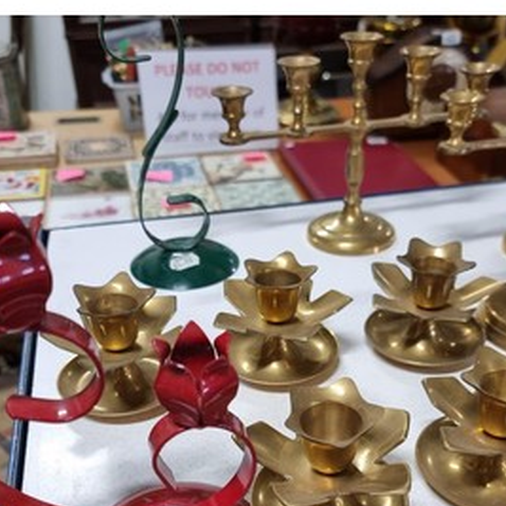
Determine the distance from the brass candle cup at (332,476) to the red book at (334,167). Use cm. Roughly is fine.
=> 60cm
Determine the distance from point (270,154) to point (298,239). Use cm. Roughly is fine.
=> 37cm
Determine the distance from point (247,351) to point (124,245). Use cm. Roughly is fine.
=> 19cm
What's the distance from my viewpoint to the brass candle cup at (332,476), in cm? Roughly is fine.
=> 52cm
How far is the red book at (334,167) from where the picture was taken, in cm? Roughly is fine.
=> 106cm
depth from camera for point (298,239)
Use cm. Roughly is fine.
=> 79cm
